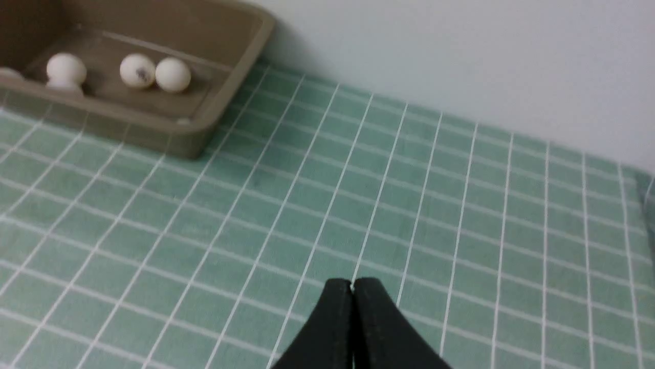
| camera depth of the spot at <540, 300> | 479 mm. |
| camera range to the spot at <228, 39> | 585 mm. |
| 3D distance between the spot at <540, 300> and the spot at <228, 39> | 471 mm. |
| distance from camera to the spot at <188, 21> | 582 mm. |
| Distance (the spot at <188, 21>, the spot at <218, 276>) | 331 mm. |
